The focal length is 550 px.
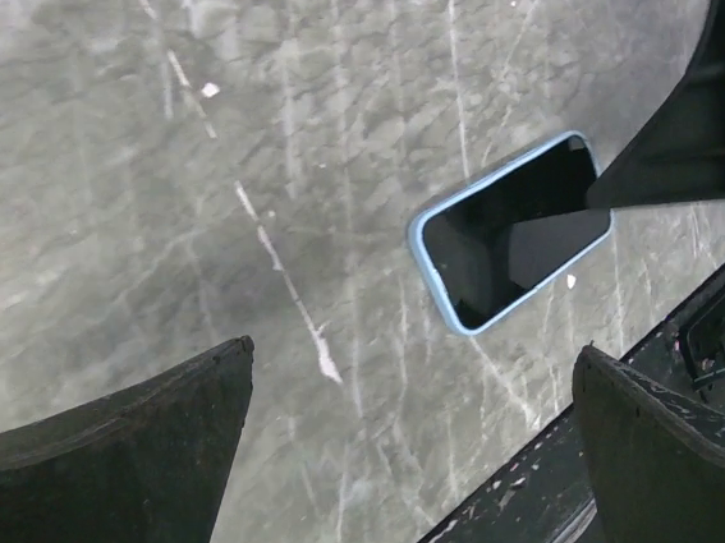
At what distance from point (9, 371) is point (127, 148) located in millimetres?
99

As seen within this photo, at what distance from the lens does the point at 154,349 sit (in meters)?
0.248

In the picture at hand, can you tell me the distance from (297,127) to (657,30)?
1.030 feet

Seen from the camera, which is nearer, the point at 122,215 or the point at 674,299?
the point at 122,215

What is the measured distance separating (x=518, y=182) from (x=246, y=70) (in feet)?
0.545

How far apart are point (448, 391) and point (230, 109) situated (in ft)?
0.609

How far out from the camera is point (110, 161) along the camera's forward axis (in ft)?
0.802

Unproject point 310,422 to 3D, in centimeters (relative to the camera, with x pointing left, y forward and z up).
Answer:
(2.5, 27.6, -7.5)

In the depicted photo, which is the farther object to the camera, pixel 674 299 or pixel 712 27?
pixel 674 299

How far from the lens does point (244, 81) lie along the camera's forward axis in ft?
0.884

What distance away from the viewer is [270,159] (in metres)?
0.273

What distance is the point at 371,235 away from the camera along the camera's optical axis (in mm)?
294

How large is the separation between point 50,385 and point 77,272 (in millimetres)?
45

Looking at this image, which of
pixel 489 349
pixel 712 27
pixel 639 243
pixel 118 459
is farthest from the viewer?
pixel 639 243

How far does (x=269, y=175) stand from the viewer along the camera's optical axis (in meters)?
0.273

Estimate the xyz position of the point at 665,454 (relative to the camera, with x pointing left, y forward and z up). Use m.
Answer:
(-0.049, 0.083, -0.030)

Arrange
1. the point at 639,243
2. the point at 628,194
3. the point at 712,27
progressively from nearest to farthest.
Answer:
the point at 712,27 < the point at 628,194 < the point at 639,243

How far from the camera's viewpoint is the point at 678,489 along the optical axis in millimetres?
78

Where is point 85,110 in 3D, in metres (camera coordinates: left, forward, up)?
(0.112, 0.241, 0.065)

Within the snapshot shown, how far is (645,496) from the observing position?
91mm

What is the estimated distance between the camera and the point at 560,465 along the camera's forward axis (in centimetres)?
34.6

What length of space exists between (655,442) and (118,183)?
22.8cm
